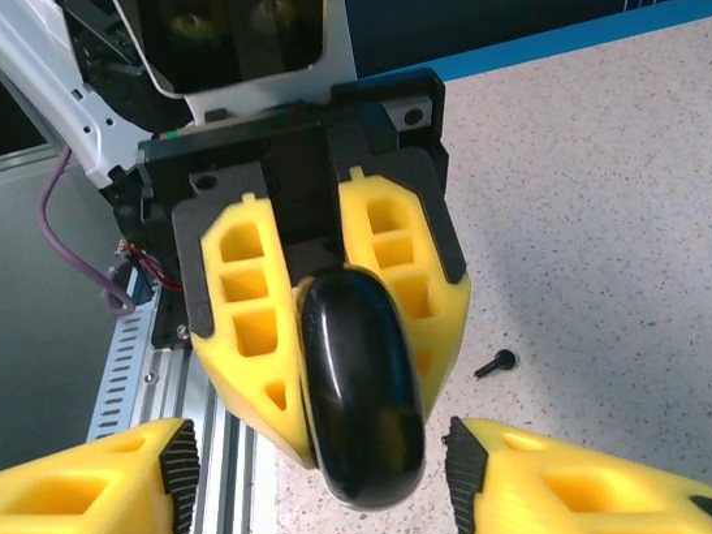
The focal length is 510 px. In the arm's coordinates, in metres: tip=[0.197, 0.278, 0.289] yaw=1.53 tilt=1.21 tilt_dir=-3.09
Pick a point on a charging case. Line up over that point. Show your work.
Charging case: at (362, 404)
Spot straight below the gripper: (321, 444)
Gap right in the picture ~ 0.009 m
Gap up in the picture ~ 0.003 m
Picture right, in the arm's axes = (cos(yaw), sin(yaw)) = (cos(1.53), sin(1.53)) = (0.041, 0.999)
Picture up, in the arm's axes = (-sin(yaw), cos(yaw)) = (-0.999, 0.041)
Move = gap right * picture right + gap up * picture up = 0.009 * (0.041, 0.999) + 0.003 * (-0.999, 0.041) = (-0.003, 0.009) m
New position = tip + move = (0.197, 0.278) + (-0.003, 0.009) = (0.194, 0.287) m
Distance to move = sqrt((-0.003)**2 + 0.009**2) = 0.009 m
Lined up to begin with (within 0.02 m)? 0.009 < 0.02, so yes
